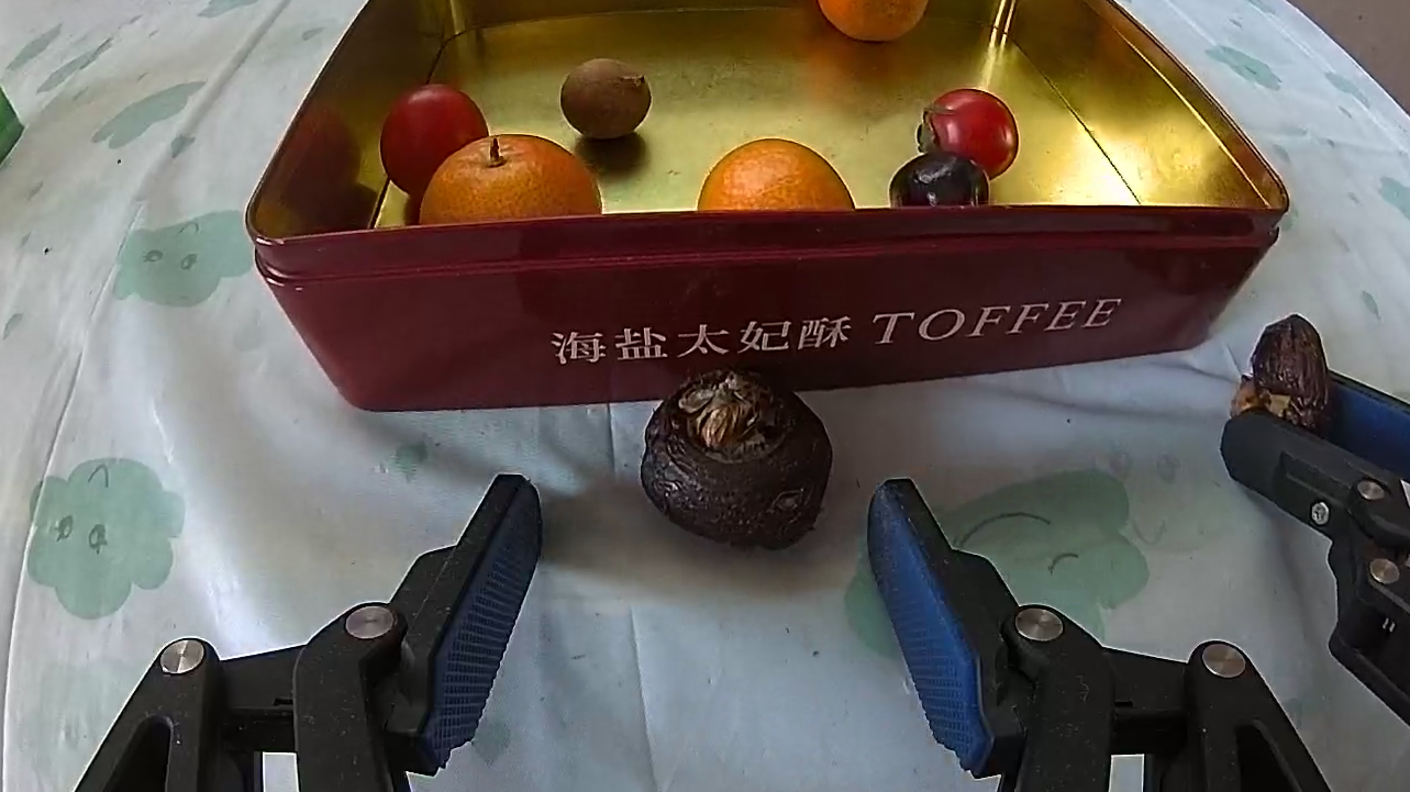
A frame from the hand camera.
<question>Quick one: is the dark fruit near (737, 459) under 60 mm wide? Yes or no?</question>
<answer>yes</answer>
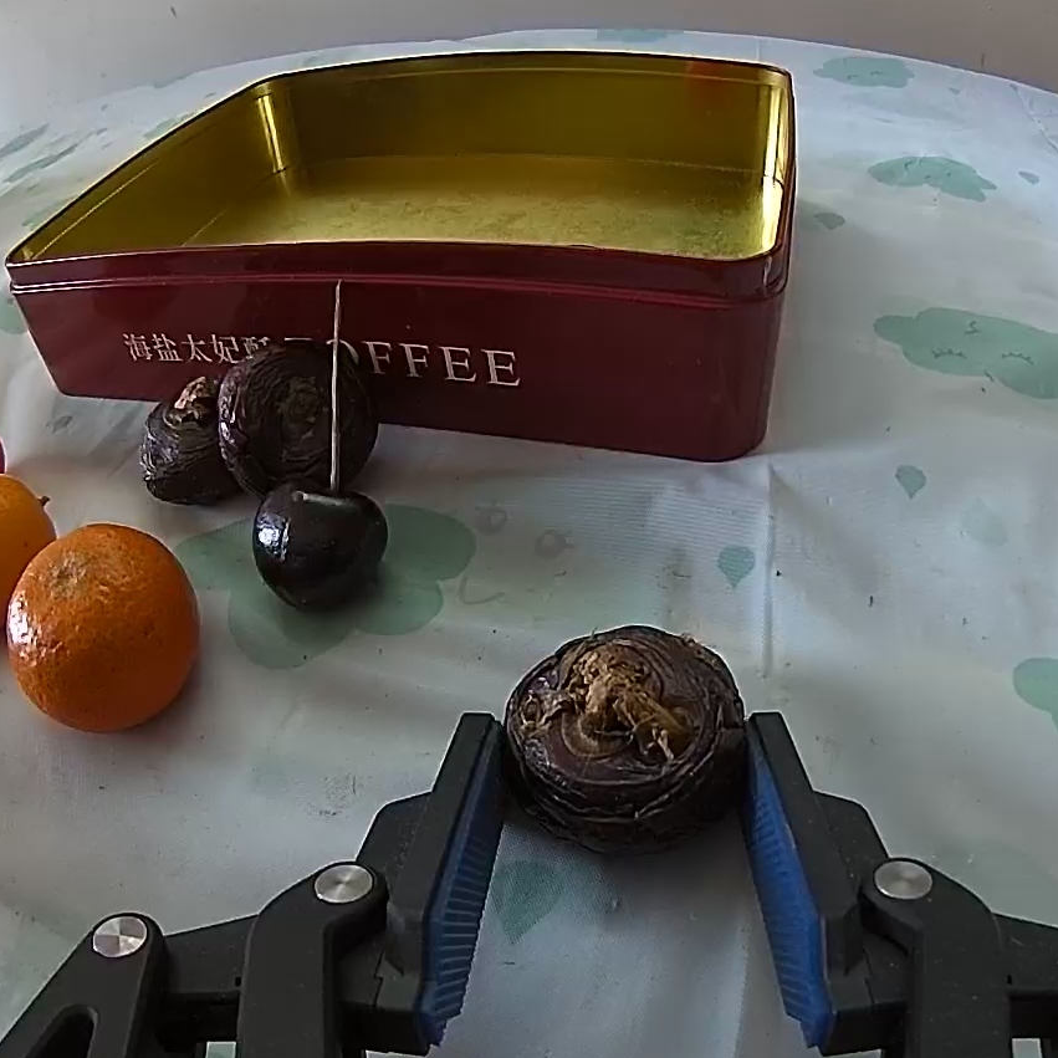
<question>Quick one: is the rough dark fruit near (627, 735) under 50 mm wide? Yes or no?</question>
<answer>yes</answer>
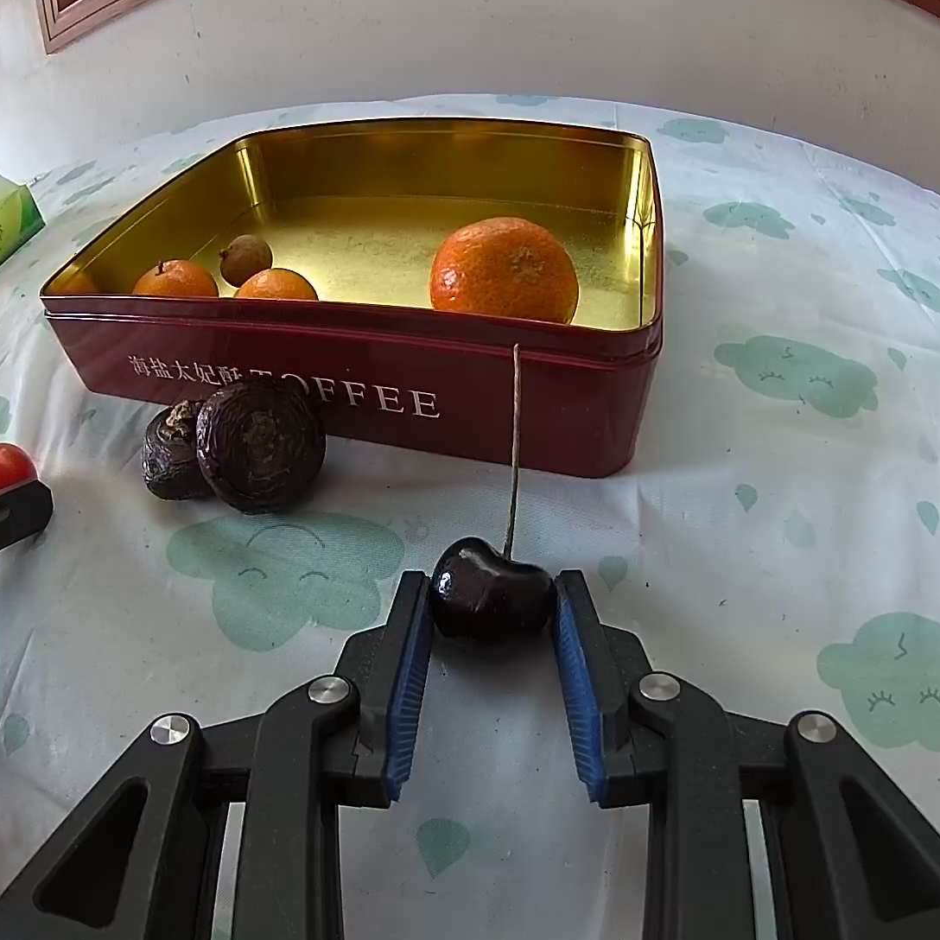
<question>Quick one: is the dark cherry near (485, 598) under 50 mm wide? Yes or no?</question>
<answer>yes</answer>
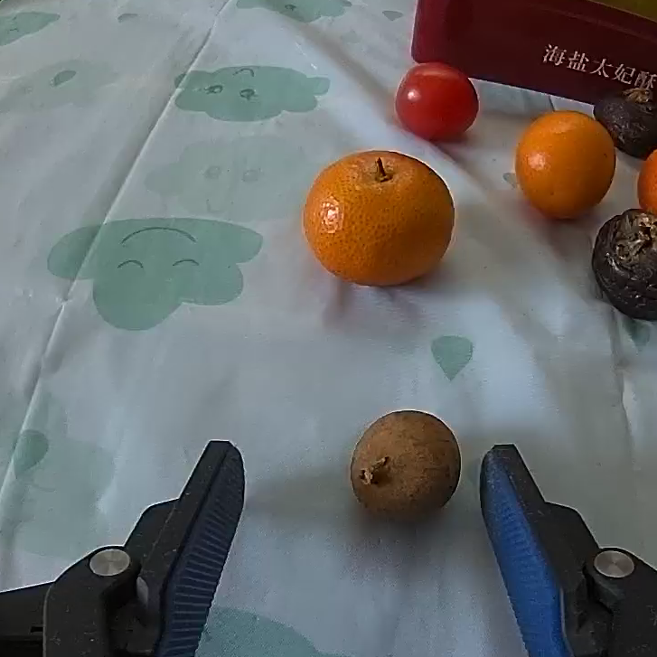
<question>Quick one: is the brown fruit near (404, 458) under 10 mm wide? Yes or no?</question>
<answer>no</answer>
